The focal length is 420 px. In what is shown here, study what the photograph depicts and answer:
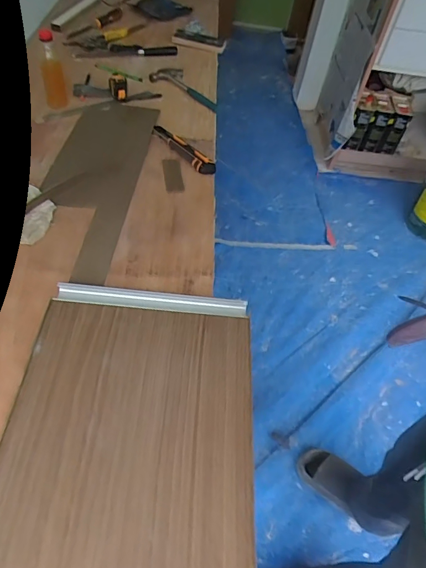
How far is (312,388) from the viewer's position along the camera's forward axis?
1.333 meters

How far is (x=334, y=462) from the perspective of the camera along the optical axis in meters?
1.103

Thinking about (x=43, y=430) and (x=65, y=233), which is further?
(x=65, y=233)

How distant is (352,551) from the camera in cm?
103.7

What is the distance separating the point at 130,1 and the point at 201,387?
1.606 m

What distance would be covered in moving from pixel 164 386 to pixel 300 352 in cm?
87.4

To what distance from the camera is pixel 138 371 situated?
0.606 m

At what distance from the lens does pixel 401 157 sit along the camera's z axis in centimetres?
201.0

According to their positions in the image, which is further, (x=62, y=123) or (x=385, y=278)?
(x=385, y=278)

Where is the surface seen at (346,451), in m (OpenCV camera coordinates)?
(0.383, 0.482, 1.200)

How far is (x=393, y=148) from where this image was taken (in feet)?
6.542

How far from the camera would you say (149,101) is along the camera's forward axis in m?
1.175

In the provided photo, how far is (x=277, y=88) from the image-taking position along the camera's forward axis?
103.48 inches

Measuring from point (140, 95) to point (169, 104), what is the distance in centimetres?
9.7

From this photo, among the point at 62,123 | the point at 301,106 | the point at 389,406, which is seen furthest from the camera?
the point at 301,106

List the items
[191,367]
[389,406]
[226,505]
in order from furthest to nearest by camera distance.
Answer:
[389,406], [191,367], [226,505]

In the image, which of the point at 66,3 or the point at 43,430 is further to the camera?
the point at 66,3

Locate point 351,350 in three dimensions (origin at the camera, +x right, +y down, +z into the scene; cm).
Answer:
(47.4, 22.6, 142.5)

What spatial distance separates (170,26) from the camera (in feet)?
4.804

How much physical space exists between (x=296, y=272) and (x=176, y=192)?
83.7cm

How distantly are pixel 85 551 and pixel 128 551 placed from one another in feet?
0.155

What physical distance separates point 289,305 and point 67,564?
3.811 feet

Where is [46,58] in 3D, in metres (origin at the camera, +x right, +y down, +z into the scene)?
(-0.403, -0.546, 1.011)
